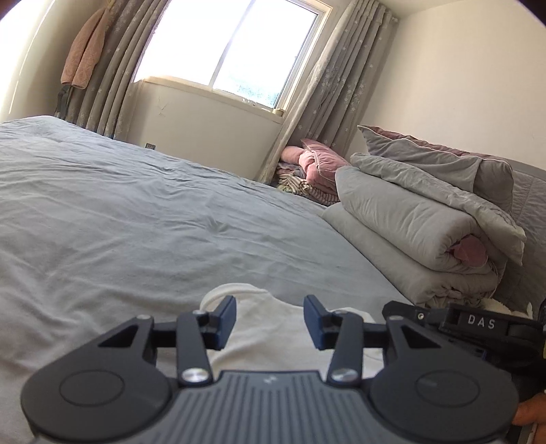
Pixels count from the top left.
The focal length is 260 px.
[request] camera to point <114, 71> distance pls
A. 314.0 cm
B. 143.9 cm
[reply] B
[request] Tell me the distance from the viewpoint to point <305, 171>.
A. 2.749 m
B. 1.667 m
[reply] B
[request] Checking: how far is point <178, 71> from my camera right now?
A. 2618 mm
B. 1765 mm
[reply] B
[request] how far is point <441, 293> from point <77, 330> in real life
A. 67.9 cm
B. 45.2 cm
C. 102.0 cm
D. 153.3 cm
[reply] A
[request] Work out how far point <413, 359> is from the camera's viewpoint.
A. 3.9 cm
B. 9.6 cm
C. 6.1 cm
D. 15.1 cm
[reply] C
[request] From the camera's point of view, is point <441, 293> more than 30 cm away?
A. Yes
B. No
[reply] A
